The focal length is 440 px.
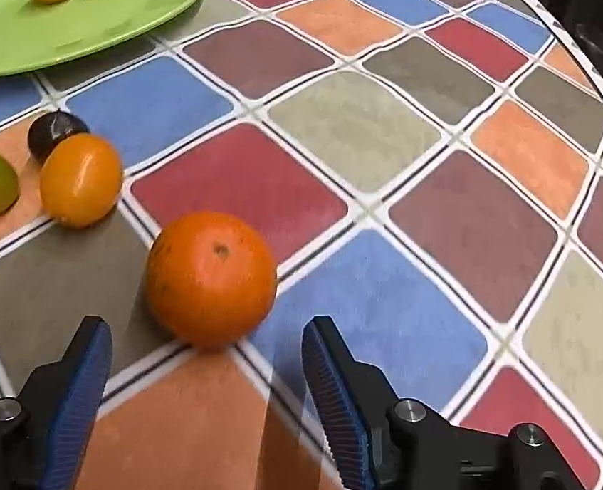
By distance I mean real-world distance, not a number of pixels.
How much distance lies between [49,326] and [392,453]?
0.382 ft

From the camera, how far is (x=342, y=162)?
19.0 cm

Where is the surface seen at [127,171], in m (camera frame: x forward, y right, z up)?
(0.173, -0.073, 0.031)

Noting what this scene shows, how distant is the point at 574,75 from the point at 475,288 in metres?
0.24

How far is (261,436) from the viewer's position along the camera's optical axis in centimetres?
12.3

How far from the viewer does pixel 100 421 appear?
0.383 ft

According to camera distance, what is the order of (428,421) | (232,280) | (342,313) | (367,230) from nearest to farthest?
(428,421) < (232,280) < (342,313) < (367,230)

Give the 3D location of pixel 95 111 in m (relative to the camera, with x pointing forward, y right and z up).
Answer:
(0.192, -0.100, 0.066)

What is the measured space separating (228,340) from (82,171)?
0.258ft

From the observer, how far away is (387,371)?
140mm

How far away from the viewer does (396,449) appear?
0.08 meters

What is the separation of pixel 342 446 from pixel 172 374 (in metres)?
0.07

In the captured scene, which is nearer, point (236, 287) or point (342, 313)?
point (236, 287)

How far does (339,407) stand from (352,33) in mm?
240

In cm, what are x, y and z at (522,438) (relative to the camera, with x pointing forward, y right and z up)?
(7.6, 4.7, -3.9)

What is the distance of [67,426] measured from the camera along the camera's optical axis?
0.07 m

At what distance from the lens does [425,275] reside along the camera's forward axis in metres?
0.16

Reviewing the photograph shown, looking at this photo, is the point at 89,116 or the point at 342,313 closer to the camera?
the point at 342,313

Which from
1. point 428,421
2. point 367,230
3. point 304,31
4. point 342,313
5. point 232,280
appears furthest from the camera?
point 304,31

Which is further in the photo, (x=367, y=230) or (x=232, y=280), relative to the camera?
(x=367, y=230)

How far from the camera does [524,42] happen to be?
0.30m

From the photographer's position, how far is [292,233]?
16.6 centimetres

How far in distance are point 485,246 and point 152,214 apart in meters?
0.14
